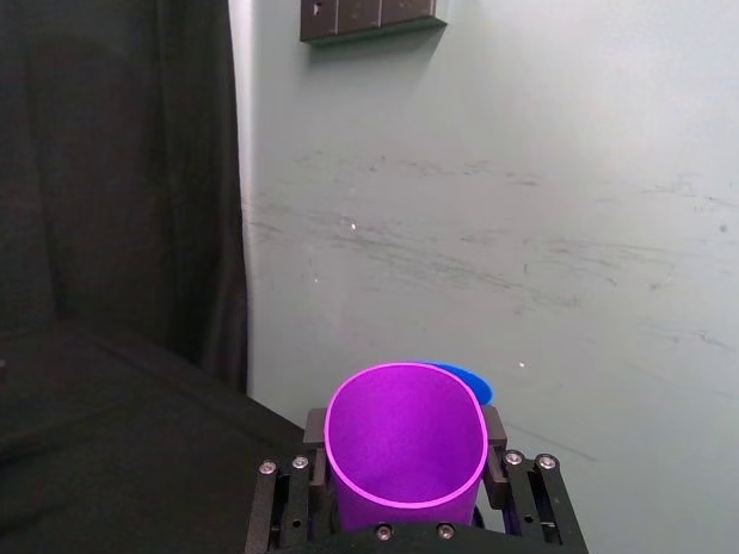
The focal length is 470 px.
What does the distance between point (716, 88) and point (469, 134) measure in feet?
0.893

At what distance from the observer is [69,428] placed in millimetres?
480

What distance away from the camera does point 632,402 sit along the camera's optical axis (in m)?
0.543

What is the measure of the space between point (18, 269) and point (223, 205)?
363 millimetres

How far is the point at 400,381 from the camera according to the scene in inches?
6.58

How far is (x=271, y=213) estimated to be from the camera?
94.7cm

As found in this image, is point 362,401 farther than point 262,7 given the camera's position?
No

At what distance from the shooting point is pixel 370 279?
79.2cm

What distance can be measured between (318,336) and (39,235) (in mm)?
486

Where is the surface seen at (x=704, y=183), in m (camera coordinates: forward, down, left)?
(0.470, -0.095, -0.338)

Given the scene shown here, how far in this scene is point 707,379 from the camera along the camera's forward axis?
1.609ft

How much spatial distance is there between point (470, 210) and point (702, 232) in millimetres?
268

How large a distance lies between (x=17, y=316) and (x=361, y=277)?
54.3 cm

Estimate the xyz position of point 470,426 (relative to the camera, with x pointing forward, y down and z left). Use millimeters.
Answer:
(154, 49, -33)

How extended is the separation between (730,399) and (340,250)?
0.574 m

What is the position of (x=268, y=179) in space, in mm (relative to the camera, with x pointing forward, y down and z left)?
(942, -196, 204)

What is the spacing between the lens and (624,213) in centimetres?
52.2

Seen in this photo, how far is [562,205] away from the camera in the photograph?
1.854ft

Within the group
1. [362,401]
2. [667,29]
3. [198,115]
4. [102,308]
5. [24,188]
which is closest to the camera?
[362,401]

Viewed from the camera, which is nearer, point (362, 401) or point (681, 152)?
point (362, 401)

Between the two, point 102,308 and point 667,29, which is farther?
point 102,308

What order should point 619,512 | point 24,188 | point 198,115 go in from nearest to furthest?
point 619,512, point 24,188, point 198,115

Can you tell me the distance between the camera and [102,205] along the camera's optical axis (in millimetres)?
780
